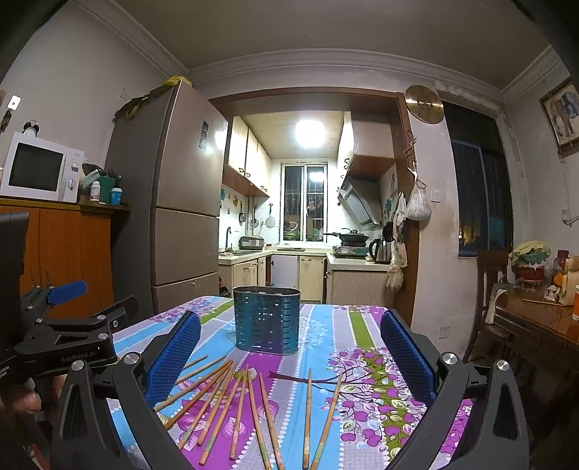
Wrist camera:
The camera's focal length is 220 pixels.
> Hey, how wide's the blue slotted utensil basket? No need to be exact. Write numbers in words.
Fourteen centimetres.
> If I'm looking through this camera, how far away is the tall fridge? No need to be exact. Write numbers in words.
Eighty-five centimetres.
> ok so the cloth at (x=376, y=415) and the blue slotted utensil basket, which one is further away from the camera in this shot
The blue slotted utensil basket.
